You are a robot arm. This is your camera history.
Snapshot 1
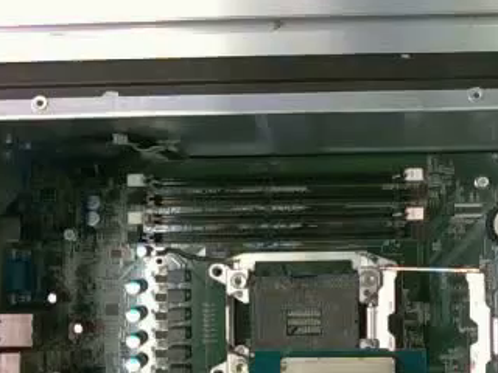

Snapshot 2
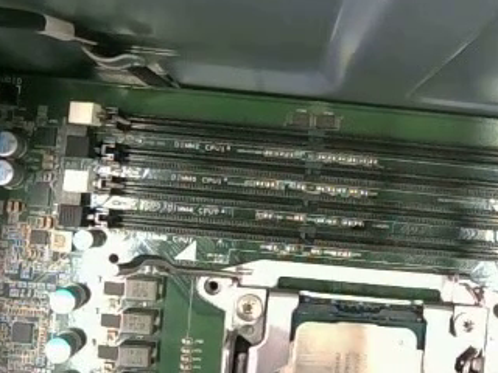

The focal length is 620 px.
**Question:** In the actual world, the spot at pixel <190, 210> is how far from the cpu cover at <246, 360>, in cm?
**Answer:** ~5.1 cm.

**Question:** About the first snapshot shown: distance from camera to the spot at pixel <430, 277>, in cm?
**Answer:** ~32.9 cm.

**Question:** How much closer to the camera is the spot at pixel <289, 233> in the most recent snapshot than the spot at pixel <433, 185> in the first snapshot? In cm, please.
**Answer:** 13.6 cm.

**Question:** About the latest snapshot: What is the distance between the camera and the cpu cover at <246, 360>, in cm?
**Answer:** ~19.4 cm.

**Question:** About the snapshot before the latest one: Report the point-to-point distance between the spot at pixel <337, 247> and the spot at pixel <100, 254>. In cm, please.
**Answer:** ~13.1 cm.

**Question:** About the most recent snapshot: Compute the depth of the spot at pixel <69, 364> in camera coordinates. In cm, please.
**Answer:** ~20.0 cm.

